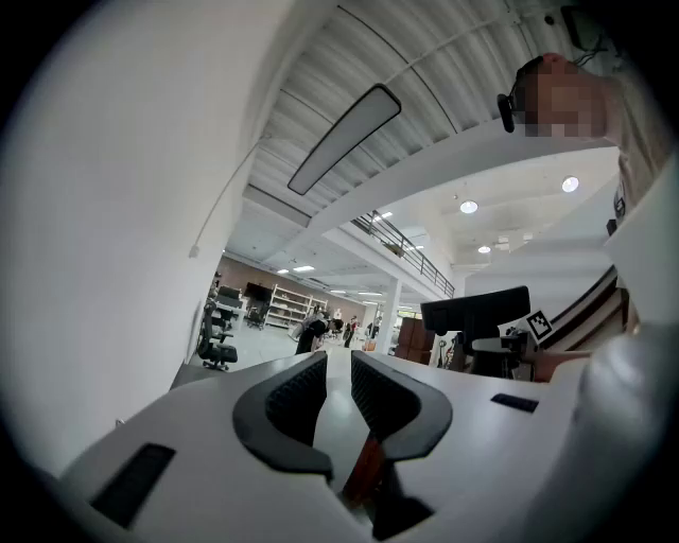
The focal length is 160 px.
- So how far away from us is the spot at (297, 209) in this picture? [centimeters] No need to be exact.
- approx. 239 cm
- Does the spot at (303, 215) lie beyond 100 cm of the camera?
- yes
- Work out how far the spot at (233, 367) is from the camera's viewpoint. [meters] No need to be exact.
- approx. 2.24 m
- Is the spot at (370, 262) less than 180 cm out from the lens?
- no
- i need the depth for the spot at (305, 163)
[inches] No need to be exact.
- approx. 43 in
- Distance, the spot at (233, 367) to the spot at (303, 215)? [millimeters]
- approx. 2890 mm
